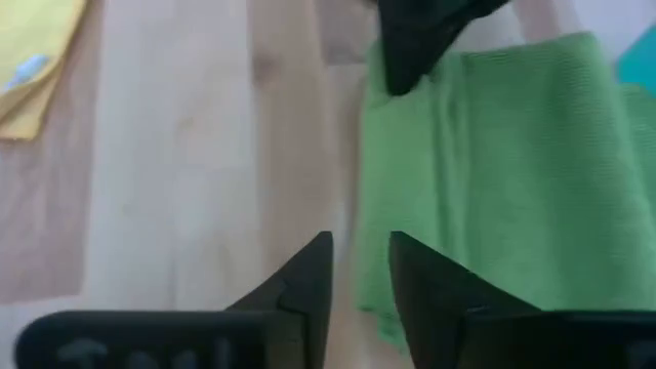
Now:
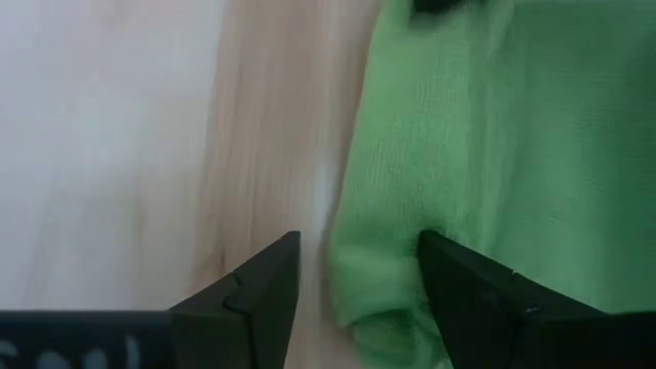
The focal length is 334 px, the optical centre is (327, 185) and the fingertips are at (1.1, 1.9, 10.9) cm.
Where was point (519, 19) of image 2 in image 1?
[459, 89]
